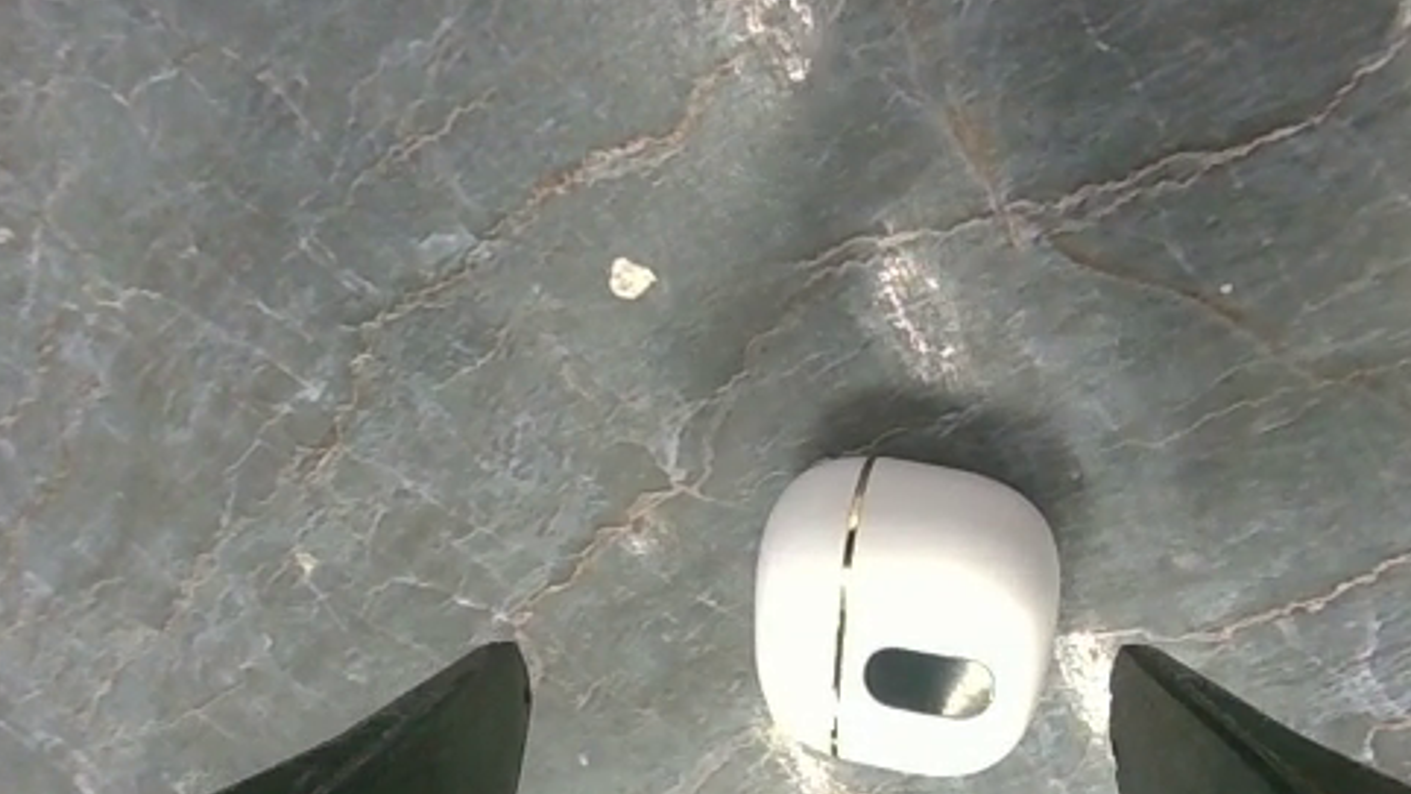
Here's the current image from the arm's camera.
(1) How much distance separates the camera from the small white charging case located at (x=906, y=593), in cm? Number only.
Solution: 15.9
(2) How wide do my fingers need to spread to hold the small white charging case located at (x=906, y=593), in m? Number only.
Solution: 0.043
